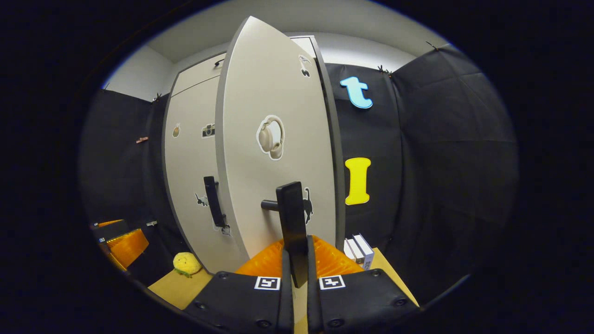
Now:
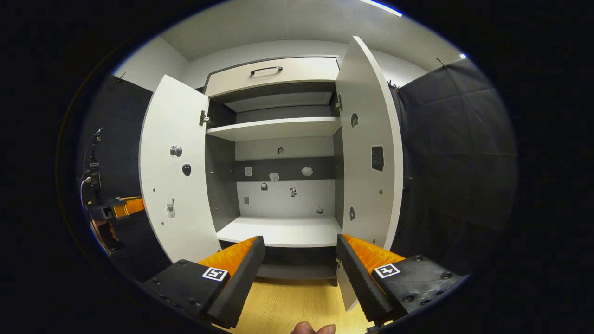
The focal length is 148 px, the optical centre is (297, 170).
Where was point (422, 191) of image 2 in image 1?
[424, 185]
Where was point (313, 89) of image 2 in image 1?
hidden
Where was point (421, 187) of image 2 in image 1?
[422, 180]
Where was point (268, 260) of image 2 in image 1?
hidden
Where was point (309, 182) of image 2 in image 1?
hidden
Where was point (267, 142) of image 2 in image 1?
hidden
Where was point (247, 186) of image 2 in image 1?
hidden
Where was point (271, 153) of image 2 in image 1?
hidden
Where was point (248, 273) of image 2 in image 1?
on the gripper
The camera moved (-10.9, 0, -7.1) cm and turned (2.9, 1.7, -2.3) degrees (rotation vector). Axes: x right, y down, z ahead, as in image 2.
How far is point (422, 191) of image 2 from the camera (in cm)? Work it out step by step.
Same point in image 1: (424, 185)
Lens distortion: too large to triangulate
Depth by eye ~ 65.7 cm
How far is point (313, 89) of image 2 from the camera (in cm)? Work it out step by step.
Same point in image 1: hidden, so can't triangulate
Depth by eye ~ 44.9 cm
